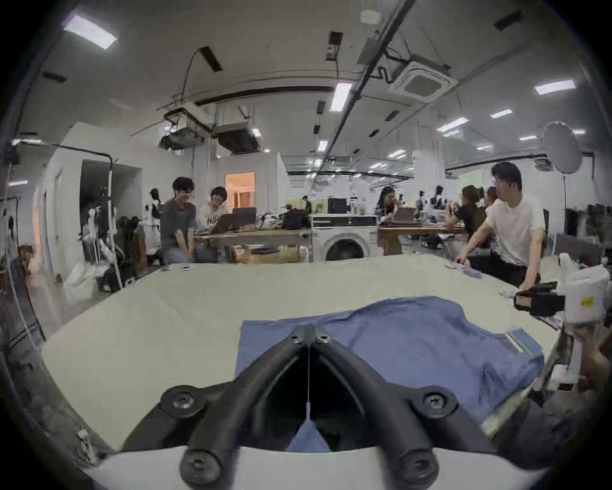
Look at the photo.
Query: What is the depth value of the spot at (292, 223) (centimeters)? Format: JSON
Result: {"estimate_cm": 155.7}
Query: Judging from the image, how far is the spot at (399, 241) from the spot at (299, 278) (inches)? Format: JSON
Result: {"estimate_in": 67.2}
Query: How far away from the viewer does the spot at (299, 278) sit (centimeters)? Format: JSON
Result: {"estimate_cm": 88.2}
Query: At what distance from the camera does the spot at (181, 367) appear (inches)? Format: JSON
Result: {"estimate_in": 11.2}
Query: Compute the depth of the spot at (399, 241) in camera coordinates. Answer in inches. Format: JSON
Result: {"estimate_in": 82.1}
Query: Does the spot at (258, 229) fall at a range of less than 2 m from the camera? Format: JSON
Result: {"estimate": true}
